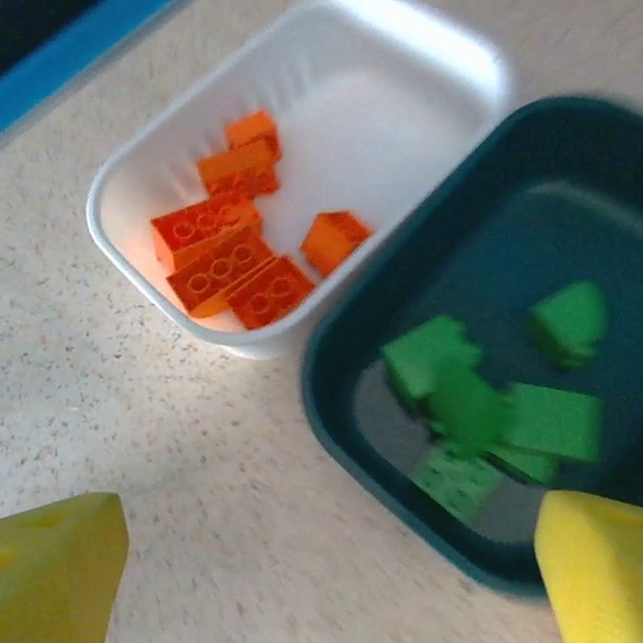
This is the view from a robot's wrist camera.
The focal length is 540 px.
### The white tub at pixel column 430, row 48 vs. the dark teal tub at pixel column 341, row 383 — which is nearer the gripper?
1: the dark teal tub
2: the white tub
1

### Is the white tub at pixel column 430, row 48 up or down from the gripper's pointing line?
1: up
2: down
1

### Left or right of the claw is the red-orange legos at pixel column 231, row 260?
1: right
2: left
2

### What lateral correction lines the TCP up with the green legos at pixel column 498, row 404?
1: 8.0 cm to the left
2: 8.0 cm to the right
2

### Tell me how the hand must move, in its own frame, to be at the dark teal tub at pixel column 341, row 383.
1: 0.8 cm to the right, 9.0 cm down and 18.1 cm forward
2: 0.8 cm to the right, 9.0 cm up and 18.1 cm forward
1

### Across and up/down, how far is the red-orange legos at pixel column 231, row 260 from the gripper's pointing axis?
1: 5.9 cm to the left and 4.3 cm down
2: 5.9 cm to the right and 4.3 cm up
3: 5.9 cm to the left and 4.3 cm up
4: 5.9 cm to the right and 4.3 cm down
1

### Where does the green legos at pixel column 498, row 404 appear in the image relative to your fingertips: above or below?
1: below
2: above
2

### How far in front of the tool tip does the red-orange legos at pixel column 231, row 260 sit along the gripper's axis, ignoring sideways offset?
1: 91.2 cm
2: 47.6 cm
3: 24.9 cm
3

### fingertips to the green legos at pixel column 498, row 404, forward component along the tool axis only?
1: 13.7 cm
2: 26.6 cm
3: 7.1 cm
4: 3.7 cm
1

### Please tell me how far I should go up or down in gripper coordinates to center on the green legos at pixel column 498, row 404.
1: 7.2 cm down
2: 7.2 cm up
1

